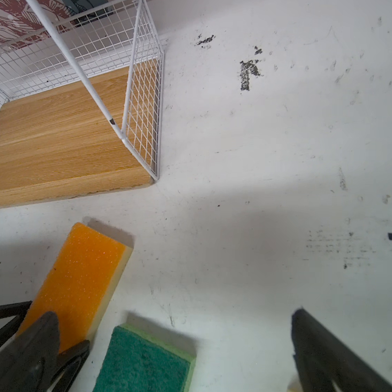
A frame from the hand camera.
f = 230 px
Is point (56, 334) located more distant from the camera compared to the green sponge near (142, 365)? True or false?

false

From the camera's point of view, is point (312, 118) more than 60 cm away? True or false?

false

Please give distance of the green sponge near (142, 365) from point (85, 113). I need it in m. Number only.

0.292

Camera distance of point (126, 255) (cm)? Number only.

22.7

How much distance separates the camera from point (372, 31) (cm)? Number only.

27.6

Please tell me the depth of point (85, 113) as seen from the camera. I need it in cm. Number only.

31.7

